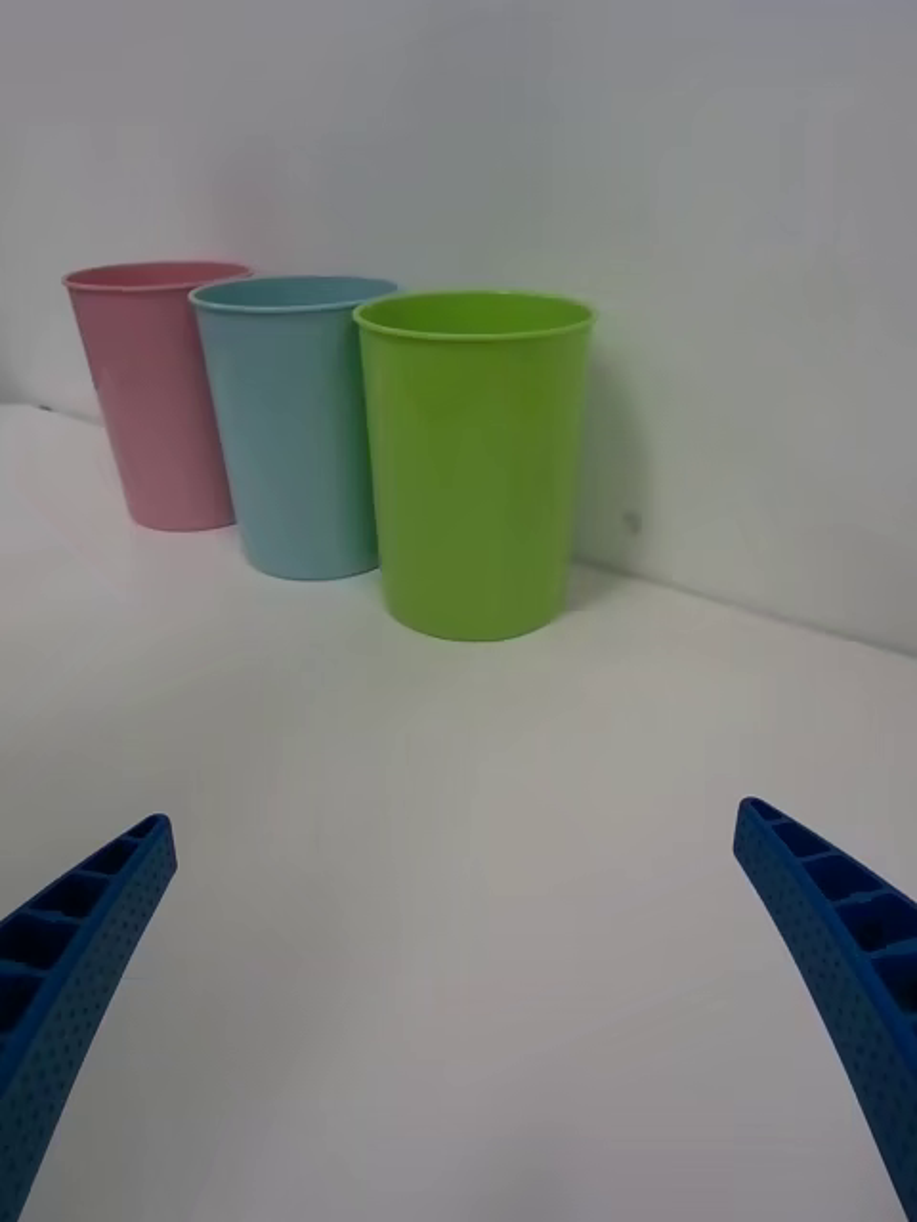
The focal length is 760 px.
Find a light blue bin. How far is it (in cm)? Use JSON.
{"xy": [293, 421], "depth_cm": 56.7}
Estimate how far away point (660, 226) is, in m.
0.519
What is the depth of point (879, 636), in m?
0.566
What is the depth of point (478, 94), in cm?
54.1
